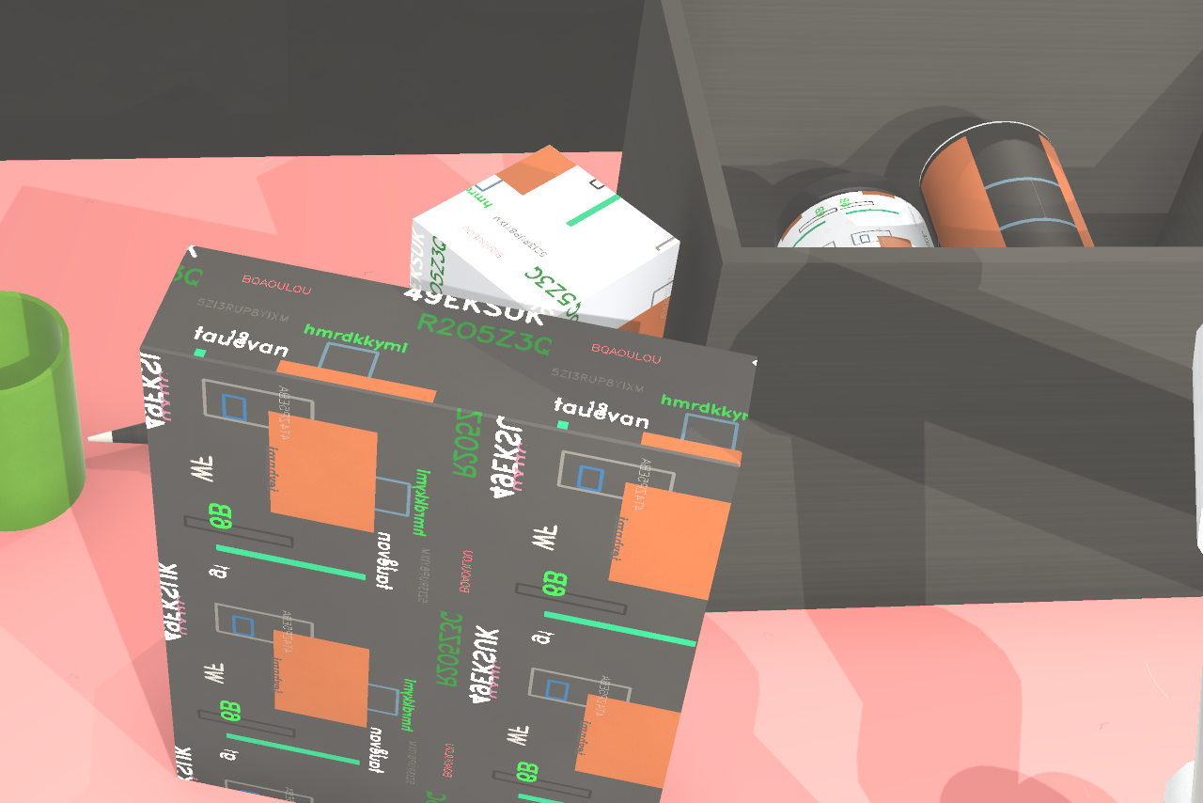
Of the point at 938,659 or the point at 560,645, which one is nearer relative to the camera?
the point at 560,645

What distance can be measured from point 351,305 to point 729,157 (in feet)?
1.141

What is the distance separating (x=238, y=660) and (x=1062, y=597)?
402 millimetres

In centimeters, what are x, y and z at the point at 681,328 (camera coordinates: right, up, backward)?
(3.4, 3.1, -82.4)

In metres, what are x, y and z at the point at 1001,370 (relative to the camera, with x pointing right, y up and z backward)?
(0.165, 0.013, -0.810)

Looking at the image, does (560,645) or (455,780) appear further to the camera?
(455,780)

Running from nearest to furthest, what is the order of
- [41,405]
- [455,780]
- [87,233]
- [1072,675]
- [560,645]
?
[560,645]
[455,780]
[41,405]
[1072,675]
[87,233]

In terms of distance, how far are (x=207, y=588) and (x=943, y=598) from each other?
1.204ft

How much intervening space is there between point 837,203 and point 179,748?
0.382 m

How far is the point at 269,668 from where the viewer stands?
0.750m

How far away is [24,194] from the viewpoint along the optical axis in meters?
1.053

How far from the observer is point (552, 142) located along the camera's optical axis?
6.969 feet

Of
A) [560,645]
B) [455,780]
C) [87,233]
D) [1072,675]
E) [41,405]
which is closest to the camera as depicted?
[560,645]

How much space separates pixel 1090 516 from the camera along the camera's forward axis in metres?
0.890

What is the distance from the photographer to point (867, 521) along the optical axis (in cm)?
87.3

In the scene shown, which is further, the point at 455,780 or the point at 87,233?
the point at 87,233

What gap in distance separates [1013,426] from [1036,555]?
96 mm

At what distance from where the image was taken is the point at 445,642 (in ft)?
2.362

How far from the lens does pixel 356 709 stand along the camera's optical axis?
0.760 metres

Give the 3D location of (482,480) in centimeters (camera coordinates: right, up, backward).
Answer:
(-3.9, -2.6, -65.2)

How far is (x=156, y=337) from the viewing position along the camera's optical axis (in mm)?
638

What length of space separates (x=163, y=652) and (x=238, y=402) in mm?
253

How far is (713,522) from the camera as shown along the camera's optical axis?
25.51 inches
